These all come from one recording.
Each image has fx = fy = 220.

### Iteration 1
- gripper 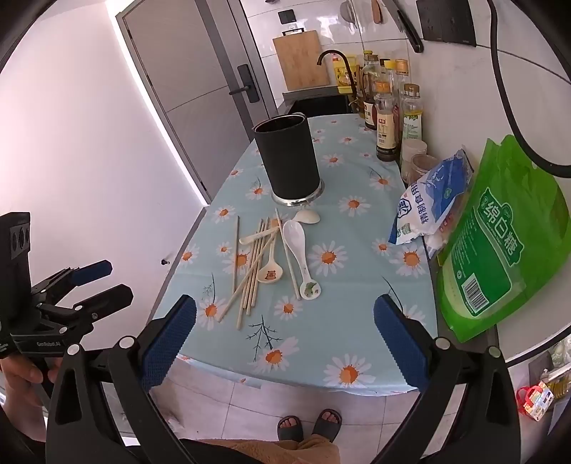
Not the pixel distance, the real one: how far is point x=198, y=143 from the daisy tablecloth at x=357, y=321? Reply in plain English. Around 1738 millimeters.
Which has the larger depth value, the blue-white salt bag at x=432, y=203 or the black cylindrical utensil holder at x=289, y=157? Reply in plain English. Probably the black cylindrical utensil holder.
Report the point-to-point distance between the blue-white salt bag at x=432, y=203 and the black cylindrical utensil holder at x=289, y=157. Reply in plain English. Estimated: 259 millimeters.
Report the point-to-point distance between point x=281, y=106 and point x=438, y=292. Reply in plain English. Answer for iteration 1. I get 1182 millimeters.

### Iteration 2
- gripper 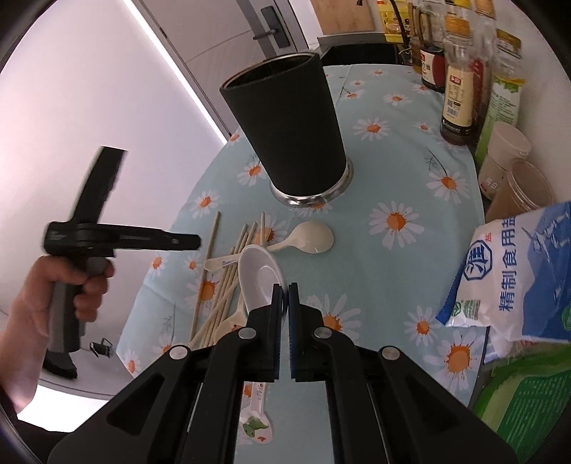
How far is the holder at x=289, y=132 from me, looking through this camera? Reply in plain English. The holder at x=289, y=132 sits about 192 millimeters away.
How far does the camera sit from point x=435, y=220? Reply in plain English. It's about 201 millimeters away.

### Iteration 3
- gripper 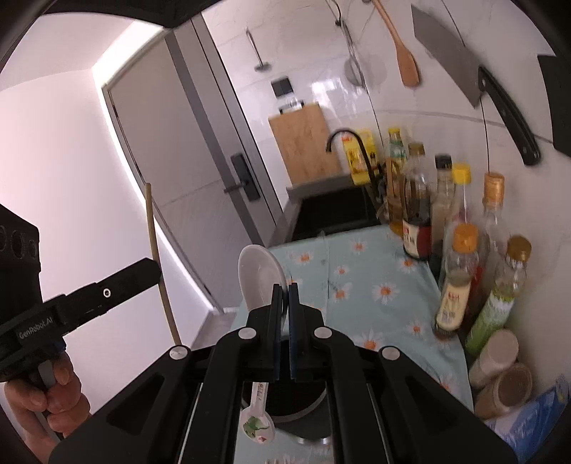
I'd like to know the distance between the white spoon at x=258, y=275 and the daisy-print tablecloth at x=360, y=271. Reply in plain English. That's roughly 416 millimeters.
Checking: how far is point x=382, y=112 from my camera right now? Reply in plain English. Its depth is about 704 millimeters.
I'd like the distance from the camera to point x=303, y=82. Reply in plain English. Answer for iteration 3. The camera is 825 millimeters from point x=303, y=82.
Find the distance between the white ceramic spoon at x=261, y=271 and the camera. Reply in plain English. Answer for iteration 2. About 137 millimeters from the camera.
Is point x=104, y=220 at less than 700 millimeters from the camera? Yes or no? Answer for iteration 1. No
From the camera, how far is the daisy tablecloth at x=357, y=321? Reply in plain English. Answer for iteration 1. I'd say 266 millimeters.
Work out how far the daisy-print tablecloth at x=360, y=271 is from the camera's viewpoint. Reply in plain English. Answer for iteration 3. I'd estimate 496 millimeters.
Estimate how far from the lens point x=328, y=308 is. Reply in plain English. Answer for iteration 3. Somewhere near 437 millimeters.
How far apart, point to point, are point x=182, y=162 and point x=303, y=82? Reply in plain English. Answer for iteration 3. Approximately 829 millimeters.
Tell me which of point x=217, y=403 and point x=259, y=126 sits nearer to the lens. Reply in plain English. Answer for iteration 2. The nearer one is point x=217, y=403.
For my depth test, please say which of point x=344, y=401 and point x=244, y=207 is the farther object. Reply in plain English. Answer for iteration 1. Looks like point x=344, y=401.
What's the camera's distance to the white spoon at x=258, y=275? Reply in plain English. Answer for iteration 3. 135 millimeters or so.
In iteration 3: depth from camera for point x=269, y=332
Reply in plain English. Approximately 82 millimeters.
